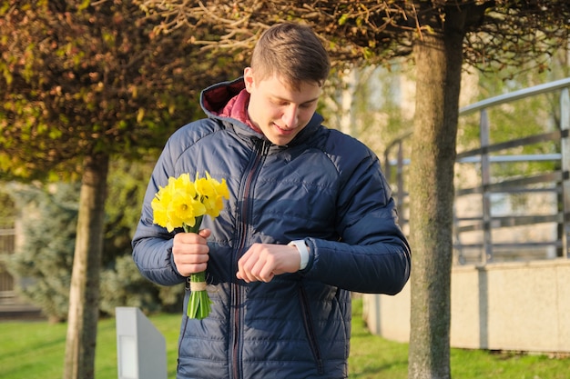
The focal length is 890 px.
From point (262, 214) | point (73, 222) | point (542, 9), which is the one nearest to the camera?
point (262, 214)

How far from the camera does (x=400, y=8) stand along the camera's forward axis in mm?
4902

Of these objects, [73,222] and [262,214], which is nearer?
[262,214]

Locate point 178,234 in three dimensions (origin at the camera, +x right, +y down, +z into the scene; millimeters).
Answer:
(-298, 124, 2480)

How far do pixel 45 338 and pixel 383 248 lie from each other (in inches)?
488

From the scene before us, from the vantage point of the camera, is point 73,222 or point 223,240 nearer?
point 223,240

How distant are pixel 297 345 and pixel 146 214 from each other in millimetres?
642

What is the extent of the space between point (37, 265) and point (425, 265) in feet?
42.4

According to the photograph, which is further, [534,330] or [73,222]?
[73,222]

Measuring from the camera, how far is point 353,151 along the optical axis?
2.62 m

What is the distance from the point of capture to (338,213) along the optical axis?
259 centimetres

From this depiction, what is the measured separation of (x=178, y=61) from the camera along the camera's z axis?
7.24 metres

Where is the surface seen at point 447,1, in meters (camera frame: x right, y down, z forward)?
(0.93, -1.08, 5.08)

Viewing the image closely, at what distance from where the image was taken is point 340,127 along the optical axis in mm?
16906

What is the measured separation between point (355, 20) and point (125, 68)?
246 centimetres

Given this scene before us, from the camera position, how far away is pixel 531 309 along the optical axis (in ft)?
24.3

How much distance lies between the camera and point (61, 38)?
6.92 metres

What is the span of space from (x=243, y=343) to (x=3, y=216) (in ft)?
57.2

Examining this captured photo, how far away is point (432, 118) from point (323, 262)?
3.39 meters

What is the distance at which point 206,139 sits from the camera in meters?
2.73

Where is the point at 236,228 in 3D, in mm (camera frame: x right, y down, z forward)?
(-140, 113, 2564)

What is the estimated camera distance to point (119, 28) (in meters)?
7.09

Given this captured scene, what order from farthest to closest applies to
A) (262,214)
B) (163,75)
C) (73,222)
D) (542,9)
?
(73,222)
(163,75)
(542,9)
(262,214)
